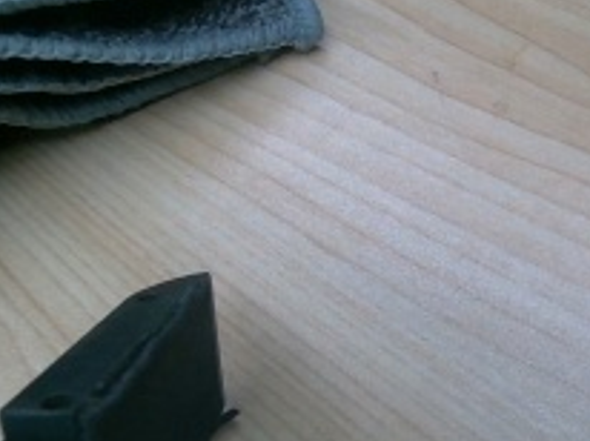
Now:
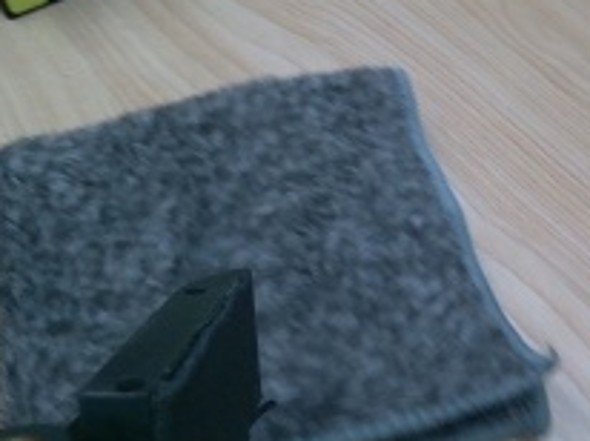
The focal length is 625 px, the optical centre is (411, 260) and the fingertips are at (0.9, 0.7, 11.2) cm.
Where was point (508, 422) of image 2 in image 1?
[260, 27]
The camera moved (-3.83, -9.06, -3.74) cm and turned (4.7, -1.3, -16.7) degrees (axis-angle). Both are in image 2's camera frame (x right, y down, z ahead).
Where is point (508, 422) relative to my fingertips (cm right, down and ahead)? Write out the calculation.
Same point in image 1: (260, 27)
Lens distortion: small
With the camera's turn undone = (260, 27) rotated by (-4.7, 1.3, 16.7) degrees = (342, 54)
Parallax in y = 54 - 422 = -368 px
Pixels from centre = 54 - 260 = -206 px
Depth = (focal length * move down - pixels from centre * move ahead) / parallax = (625 * (-9.06) - (-206) * (-3.74)) / (-368) = (-5662.5 - 770.44) / (-368) = -6432.94 / (-368) = 17.5 cm
Right of the camera = (x - centre x) * depth / focal length = (508 - 411) * 17.5 / 625 = 2.7 cm
Down from the camera = (y - centre y) * depth / focal length = (422 - 260) * 17.5 / 625 = 4.5 cm
Offset = (right, down, depth) - fingertips = (2.7, 4.5, 17.5) - (0.9, 0.7, 11.2) = (1.8, 3.8, 6.3) cm
Between the fingers? no
